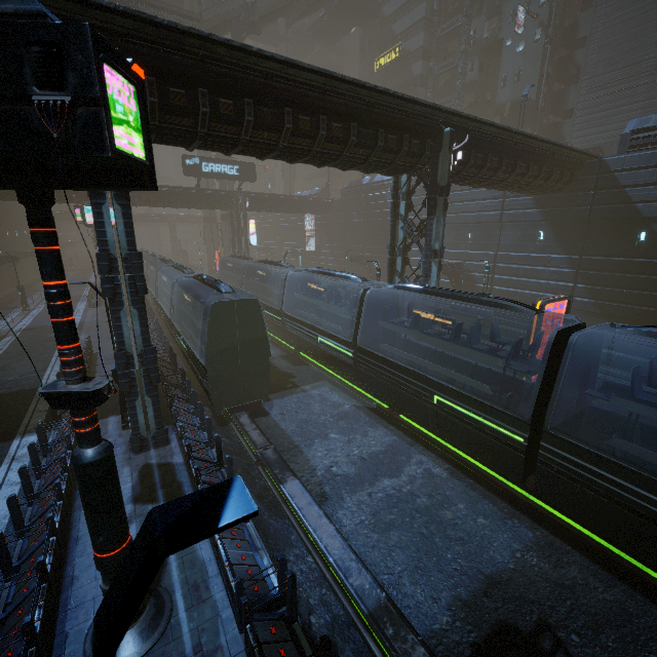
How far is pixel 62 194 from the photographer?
30641 mm

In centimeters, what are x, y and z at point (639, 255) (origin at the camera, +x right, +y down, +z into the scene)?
(1885, -445, 1994)

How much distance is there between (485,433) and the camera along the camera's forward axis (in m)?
10.5

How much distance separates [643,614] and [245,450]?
11959 mm

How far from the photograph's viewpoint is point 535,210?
24.2 metres

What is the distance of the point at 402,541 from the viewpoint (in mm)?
9273

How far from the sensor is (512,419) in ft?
31.7

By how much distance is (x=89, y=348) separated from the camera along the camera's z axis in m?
19.0

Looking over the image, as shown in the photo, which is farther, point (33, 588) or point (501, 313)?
point (501, 313)

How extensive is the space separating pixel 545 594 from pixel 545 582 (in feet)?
1.14

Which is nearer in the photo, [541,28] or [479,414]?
[479,414]

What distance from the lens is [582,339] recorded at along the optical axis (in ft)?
28.3

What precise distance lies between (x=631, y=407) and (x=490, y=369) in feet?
16.2

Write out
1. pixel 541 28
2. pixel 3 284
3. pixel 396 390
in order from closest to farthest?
pixel 396 390
pixel 541 28
pixel 3 284

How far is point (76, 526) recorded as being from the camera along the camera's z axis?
27.7 ft

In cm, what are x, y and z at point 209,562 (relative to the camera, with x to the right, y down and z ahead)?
(-272, 535, 752)

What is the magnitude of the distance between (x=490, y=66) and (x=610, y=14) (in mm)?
14306

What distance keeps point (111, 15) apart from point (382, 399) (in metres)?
14.9

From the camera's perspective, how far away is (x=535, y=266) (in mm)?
24969

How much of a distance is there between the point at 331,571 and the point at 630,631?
6653 millimetres

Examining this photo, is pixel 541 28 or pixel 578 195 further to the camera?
pixel 541 28

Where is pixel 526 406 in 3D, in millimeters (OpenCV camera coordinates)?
(6970, 2734, 11586)

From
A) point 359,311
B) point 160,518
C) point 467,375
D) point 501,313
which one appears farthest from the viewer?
point 501,313
